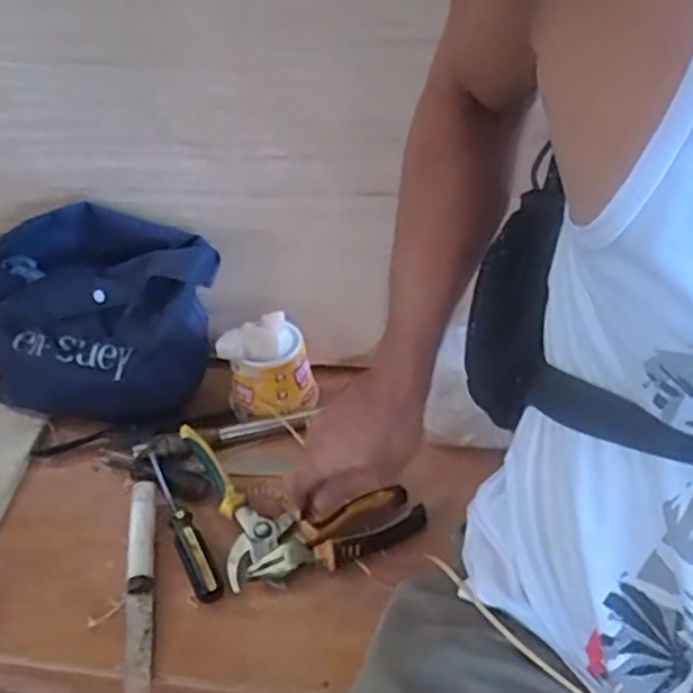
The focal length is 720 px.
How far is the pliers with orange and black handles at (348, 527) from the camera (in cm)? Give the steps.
Edge pixels: (247, 573), (422, 504)
Real size across the view ≈ 16.2 cm
Size in pixels = √((422 - 247)² + (573 - 504)²) = 188 px
Distance = focal length · real size / size in pixels = 720 · 16.2 / 188 = 62.0 cm
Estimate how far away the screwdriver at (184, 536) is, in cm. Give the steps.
Edge pixels: (154, 453), (212, 601)
Real size across the view ≈ 14.2 cm
Size in pixels = √((212 - 154)² + (601 - 453)²) = 159 px
Distance = focal length · real size / size in pixels = 720 · 14.2 / 159 = 64.3 cm
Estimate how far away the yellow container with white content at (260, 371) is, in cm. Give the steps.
Edge pixels: (263, 314), (292, 413)
Real size across the view ≈ 10.6 cm
Size in pixels = √((292 - 263)² + (413 - 314)²) = 103 px
Distance = focal length · real size / size in pixels = 720 · 10.6 / 103 = 74.1 cm
